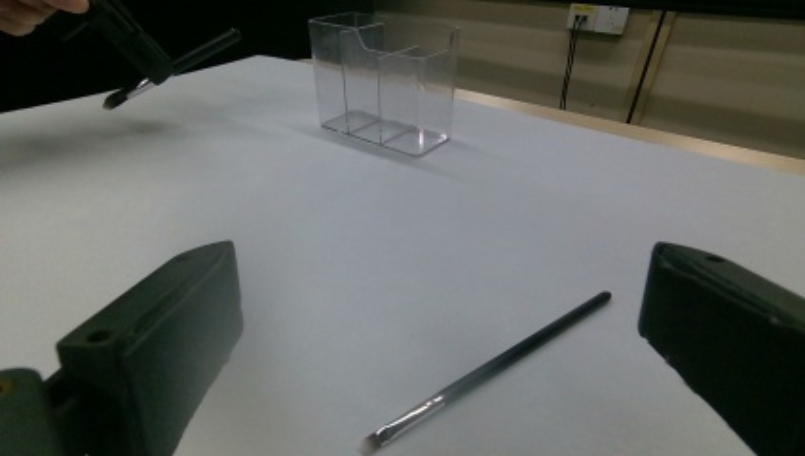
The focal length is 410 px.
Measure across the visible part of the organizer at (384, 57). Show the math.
Actual span ≈ 13.3 cm
Opposite edges: (315, 78), (453, 89)
Span in pixels = √((453 - 315)² + (89 - 78)²) = 138 px
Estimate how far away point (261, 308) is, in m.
0.219
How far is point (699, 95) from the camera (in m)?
1.231
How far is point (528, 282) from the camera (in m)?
0.235
